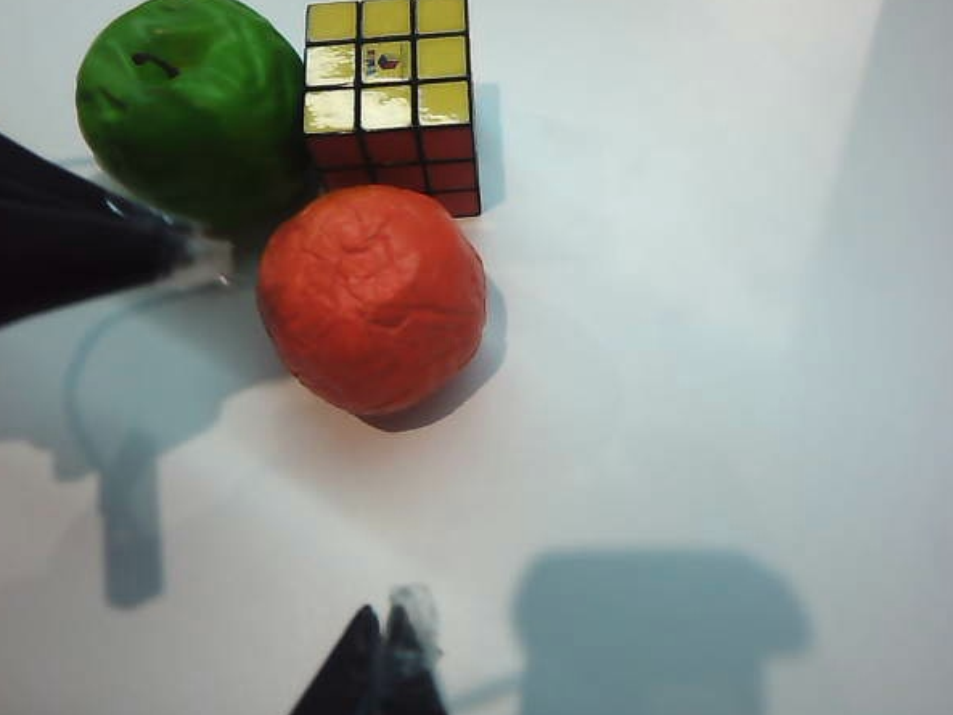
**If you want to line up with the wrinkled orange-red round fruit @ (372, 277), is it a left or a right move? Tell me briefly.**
Relative to the end effector, the wrinkled orange-red round fruit @ (372, 277) falls on the left.

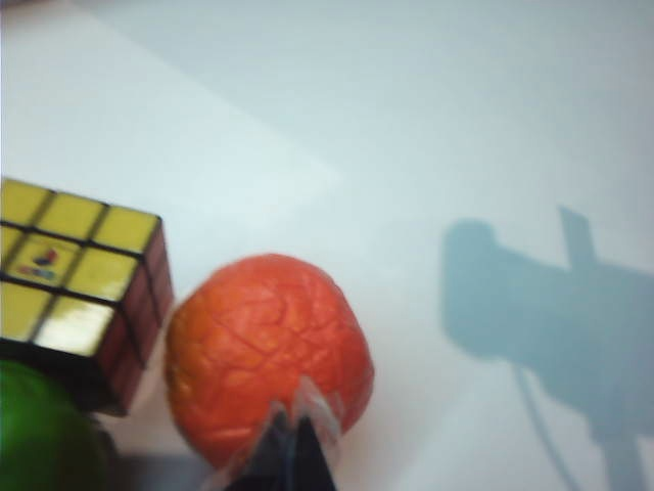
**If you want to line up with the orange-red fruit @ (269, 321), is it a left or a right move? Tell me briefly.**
Relative to the end effector, the orange-red fruit @ (269, 321) falls on the left.

